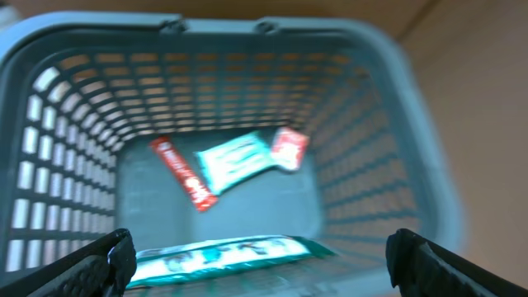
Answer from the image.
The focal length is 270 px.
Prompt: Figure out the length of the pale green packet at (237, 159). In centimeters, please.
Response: Approximately 12.6 centimeters.

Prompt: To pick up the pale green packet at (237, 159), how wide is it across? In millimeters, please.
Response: That'd be about 75 millimeters.

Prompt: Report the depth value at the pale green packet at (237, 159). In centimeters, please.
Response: Approximately 48.2 centimeters.

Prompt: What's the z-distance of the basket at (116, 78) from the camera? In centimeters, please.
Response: I'd estimate 33.1 centimeters.

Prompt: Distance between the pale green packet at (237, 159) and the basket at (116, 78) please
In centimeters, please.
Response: ~22.9 centimeters

